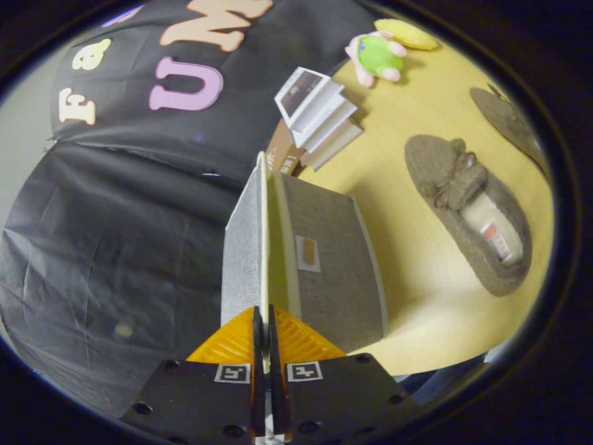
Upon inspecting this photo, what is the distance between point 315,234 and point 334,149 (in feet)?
0.95

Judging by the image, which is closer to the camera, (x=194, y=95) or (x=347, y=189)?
(x=347, y=189)

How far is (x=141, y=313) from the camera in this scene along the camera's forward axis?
0.51 meters

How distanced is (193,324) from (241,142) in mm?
944

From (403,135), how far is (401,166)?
7.4 centimetres

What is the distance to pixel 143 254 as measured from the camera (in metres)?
0.63

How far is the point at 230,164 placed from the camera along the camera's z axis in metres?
0.97

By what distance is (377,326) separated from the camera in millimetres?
220

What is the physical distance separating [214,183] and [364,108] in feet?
2.77

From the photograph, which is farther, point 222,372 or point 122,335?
point 122,335

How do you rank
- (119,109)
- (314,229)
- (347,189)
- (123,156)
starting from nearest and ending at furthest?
(314,229) → (347,189) → (119,109) → (123,156)

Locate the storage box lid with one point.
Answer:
[249, 247]

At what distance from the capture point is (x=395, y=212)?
29.1 centimetres

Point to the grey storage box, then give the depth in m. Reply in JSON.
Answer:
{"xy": [332, 266], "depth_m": 0.224}

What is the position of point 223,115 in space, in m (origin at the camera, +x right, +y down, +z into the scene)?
(-0.297, -0.549, 0.740)

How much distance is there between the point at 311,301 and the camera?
0.594ft

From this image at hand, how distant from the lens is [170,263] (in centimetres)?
68.4

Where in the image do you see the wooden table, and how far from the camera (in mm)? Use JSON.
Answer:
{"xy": [419, 290], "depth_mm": 221}

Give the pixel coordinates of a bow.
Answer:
[469,180]

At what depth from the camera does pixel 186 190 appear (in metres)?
0.88

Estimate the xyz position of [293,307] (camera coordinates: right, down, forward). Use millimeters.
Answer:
(-1, 86, 166)
